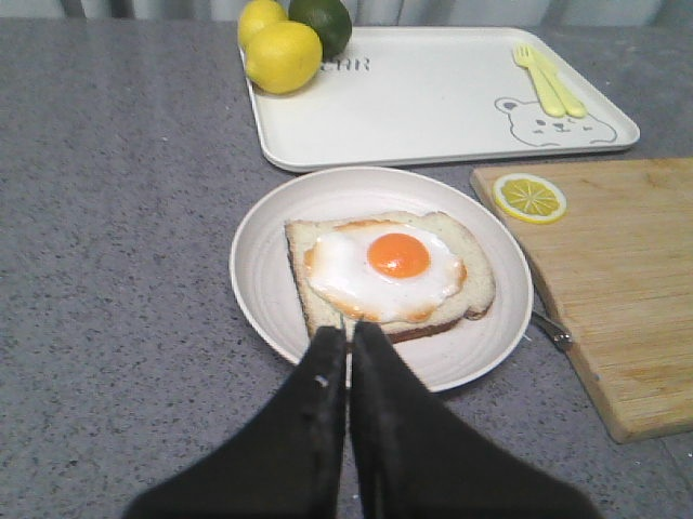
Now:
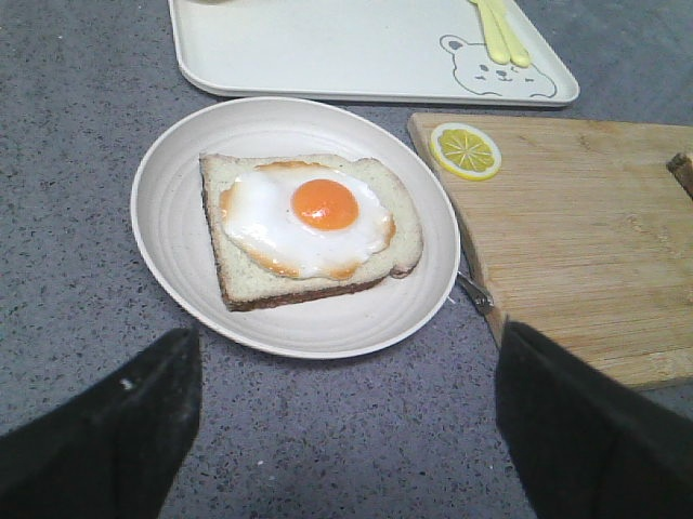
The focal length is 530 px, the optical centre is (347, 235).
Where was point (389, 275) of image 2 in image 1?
[464, 316]
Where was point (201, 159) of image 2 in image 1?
[286, 226]
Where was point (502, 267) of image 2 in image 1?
[578, 303]
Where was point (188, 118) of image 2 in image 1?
[273, 192]
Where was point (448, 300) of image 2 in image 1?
[525, 338]
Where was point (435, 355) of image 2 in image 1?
[518, 392]
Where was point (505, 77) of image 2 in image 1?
[562, 128]
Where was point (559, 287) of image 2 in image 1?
[640, 320]
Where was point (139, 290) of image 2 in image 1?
[239, 342]
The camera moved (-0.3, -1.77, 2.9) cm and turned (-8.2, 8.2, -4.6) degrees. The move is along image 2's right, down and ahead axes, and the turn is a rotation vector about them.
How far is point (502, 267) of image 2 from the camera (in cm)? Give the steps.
In image 1: (578, 303)
Lens distortion: small
With the camera's turn undone = (578, 303) rotated by (8.2, -8.2, 4.6) degrees = (488, 240)
Shift in y = 240 - 267 = -27 px
Pixels from centre = 240 - 235 = 5 px
Depth = (focal length * move down - pixels from centre * move ahead) / shift = (530 * (-1.77) - 5 * 2.9) / (-27) = (-938.1 - 14.5) / (-27) = -952.6 / (-27) = 35.3 cm
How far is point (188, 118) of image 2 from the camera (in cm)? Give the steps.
In image 1: (273, 192)
Lens distortion: small
With the camera's turn undone = (273, 192) rotated by (8.2, -8.2, 4.6) degrees = (198, 102)
Shift in y = 102 - 118 = -16 px
Pixels from centre = 102 - 235 = -133 px
Depth = (focal length * move down - pixels from centre * move ahead) / shift = (530 * (-1.77) - (-133) * 2.9) / (-16) = (-938.1 - (-385.7)) / (-16) = -552.4 / (-16) = 34.5 cm
